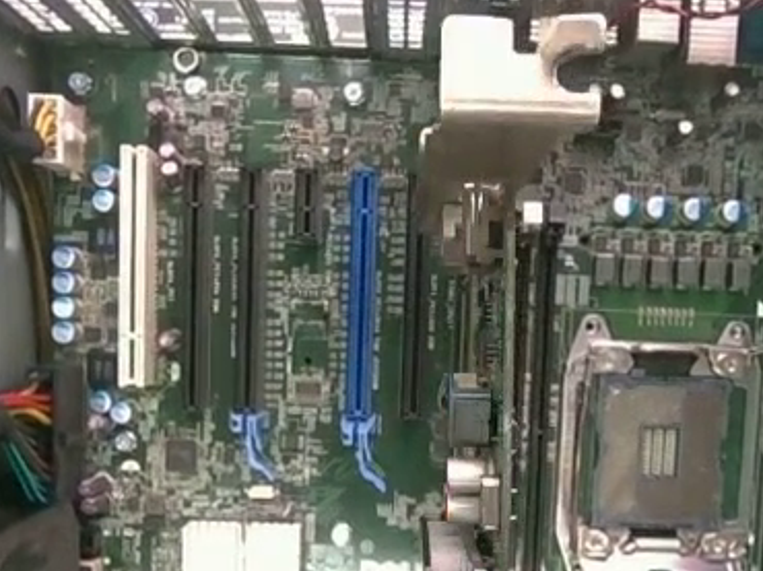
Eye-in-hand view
Operator: Which side edge of the image does the blue connector strip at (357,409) manage to be nearer to than the square CPU socket, left or right? Answer in JSON.
Robot: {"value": "left"}
Operator: To slide the square CPU socket toward the blue connector strip, which way do I push it, right or left, from the camera's view? Answer in JSON.
Robot: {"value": "left"}
